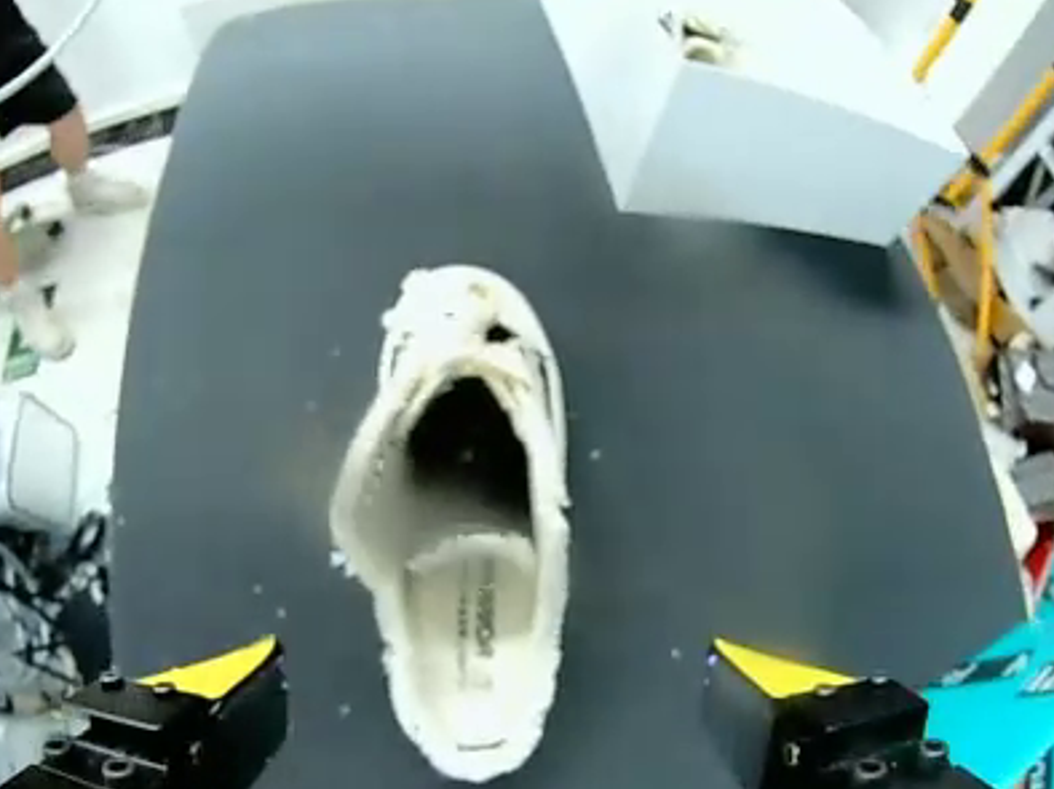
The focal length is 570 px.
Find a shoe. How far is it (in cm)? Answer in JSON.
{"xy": [450, 490], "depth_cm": 26.5}
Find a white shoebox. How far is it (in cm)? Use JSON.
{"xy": [811, 129], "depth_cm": 30.3}
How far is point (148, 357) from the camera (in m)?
0.316
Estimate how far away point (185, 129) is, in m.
0.391
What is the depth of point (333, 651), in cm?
27.3
